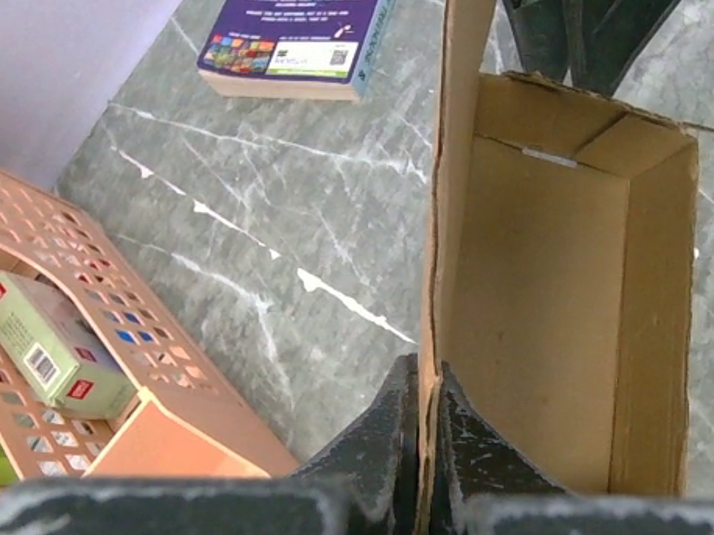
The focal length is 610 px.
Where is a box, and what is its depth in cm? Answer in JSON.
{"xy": [70, 372], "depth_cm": 36.4}
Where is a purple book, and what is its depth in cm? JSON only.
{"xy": [300, 27], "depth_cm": 43.9}
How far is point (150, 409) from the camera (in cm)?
30.3
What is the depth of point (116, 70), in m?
0.531
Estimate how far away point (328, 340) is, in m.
0.377
